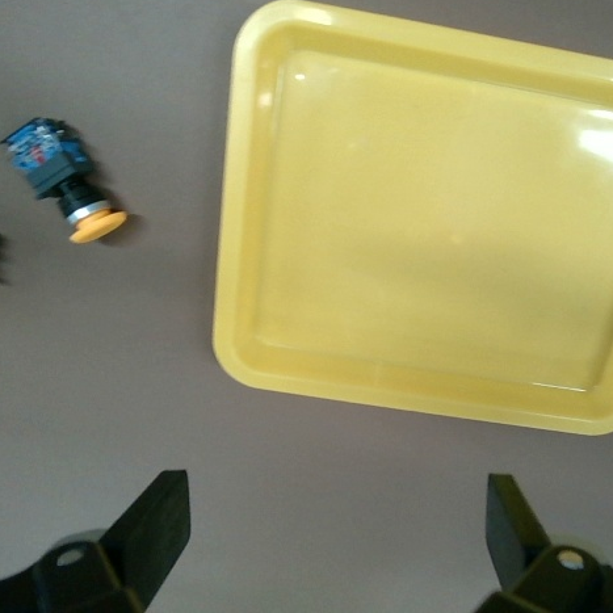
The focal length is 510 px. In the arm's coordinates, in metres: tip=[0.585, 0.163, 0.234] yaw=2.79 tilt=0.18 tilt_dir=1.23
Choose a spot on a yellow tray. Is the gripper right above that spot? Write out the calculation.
Yellow tray: at (478, 218)
Going straight down, the gripper lands at: (358, 288)
Gap right in the image ≈ 0.090 m
Gap up in the image ≈ 0.053 m
Image right, in the arm's axes = (cos(yaw), sin(yaw)) = (cos(2.79), sin(2.79)) = (-0.939, 0.344)
Image up, in the arm's axes = (-sin(yaw), cos(yaw)) = (-0.344, -0.939)
Move = gap right × image right + gap up × image up = 0.090 × (-0.939, 0.344) + 0.053 × (-0.344, -0.939) = (-0.103, -0.019) m
New position = tip + move = (0.585, 0.163) + (-0.103, -0.019) = (0.482, 0.144) m
Length of the move = √((-0.103)² + (-0.019)²) = 0.105 m
Lined up (within 0.02 m)? 0.105 ≥ 0.02, so no
